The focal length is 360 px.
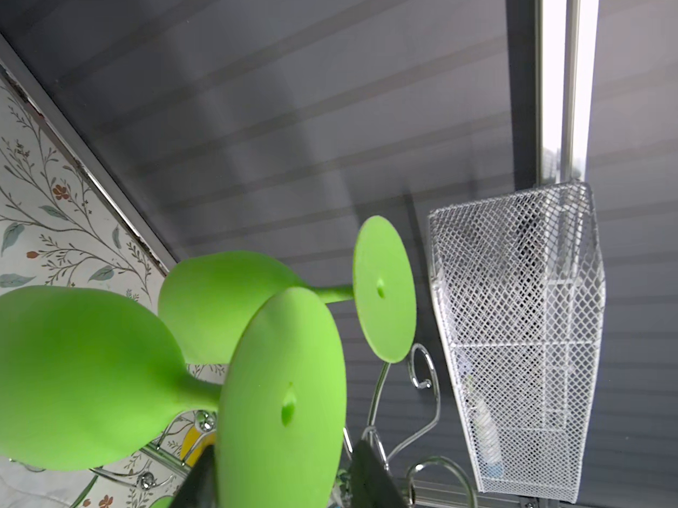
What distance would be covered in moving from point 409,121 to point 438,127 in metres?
0.026

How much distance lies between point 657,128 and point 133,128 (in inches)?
19.04

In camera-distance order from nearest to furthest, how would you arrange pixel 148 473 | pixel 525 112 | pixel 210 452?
pixel 210 452
pixel 525 112
pixel 148 473

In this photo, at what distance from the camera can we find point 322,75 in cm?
32.5

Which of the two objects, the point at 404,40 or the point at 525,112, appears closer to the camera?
the point at 404,40

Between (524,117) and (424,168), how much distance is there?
0.287 ft

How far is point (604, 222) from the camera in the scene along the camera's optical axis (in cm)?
38.1

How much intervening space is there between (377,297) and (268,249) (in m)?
0.309

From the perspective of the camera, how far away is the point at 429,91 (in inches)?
12.74

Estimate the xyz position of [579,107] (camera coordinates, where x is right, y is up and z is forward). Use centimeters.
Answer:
(16.9, 9.8, 29.0)

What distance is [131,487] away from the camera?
38.8cm

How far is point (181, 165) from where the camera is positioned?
1.343 feet

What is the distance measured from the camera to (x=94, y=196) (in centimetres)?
38.7

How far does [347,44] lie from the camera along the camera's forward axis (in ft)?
1.007

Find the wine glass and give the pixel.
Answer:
[59, 380]

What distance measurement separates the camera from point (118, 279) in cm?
40.3

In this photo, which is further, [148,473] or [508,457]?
[508,457]

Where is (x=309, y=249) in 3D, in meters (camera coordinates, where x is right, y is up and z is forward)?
(-0.040, 0.005, 0.467)
